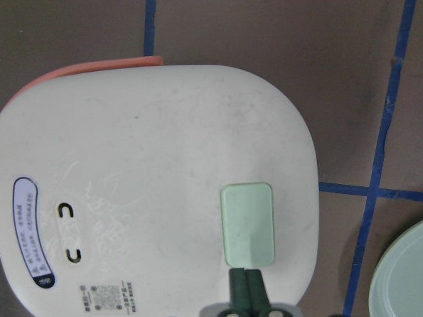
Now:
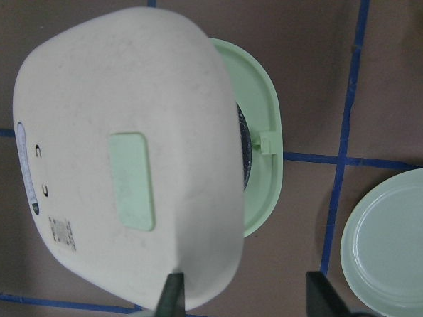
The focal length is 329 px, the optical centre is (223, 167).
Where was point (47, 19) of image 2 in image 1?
[27, 21]
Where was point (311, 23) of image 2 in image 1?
[344, 30]
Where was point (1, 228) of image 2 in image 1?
out of view
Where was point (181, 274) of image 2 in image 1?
moved
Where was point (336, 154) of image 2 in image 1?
[367, 185]
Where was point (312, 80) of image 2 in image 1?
[342, 98]
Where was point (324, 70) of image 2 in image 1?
[357, 87]
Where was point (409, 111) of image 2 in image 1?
out of view
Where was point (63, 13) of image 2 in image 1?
[46, 14]
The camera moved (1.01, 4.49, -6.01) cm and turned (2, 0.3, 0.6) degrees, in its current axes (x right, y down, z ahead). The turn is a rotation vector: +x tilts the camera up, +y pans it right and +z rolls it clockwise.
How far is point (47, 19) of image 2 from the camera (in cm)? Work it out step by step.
In image 1: (27, 21)
Lens distortion: small
With the camera's turn undone = (27, 21) rotated by (-2, -0.3, -0.6) degrees = (26, 36)
Disparity in x = 26 - 47 = -21 px
Pixels from centre = 26 - 223 = -197 px
Depth = (focal length · move right - pixels from centre · move ahead) / disparity = (329 · 1.01 - (-197) · (-6.01)) / (-21) = (332.29 - 1183.97) / (-21) = -851.68 / (-21) = 40.6 cm
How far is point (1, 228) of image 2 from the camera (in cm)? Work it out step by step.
In image 1: out of view, so can't triangulate
Depth ≈ 45.4 cm
